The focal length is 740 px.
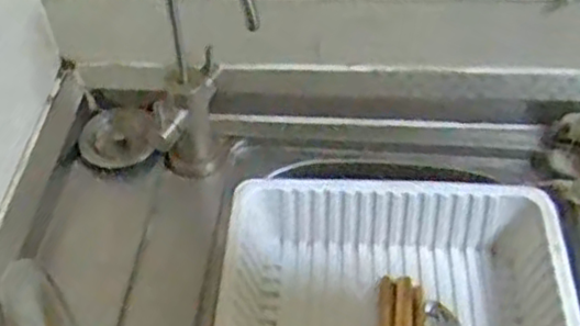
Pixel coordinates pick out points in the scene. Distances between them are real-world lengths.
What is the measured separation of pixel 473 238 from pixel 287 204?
0.602ft

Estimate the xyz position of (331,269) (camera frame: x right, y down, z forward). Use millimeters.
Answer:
(41, 109, 772)

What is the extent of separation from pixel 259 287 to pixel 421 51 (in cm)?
27.4

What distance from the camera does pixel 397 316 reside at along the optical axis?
0.672m

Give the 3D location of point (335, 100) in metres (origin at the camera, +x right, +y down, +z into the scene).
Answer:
(0.046, -0.064, 0.762)

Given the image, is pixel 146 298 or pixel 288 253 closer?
pixel 146 298

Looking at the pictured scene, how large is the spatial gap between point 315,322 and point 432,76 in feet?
0.874

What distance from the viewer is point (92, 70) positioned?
0.761m

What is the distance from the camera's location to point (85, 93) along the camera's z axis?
2.536 ft

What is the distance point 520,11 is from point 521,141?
0.443 feet

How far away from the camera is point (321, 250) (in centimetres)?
76.4

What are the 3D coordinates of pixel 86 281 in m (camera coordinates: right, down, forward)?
(-0.183, 0.107, 0.659)

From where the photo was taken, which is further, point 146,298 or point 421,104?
point 421,104

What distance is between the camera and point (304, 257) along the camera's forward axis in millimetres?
769

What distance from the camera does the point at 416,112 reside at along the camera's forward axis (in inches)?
29.98

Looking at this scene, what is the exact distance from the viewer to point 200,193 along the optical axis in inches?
29.26

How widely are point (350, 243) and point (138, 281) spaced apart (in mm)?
216

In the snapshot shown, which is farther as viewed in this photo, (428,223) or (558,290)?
(428,223)

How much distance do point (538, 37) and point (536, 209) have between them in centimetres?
15.9

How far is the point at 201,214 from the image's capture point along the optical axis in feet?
2.428

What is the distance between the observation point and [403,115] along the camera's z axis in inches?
30.09
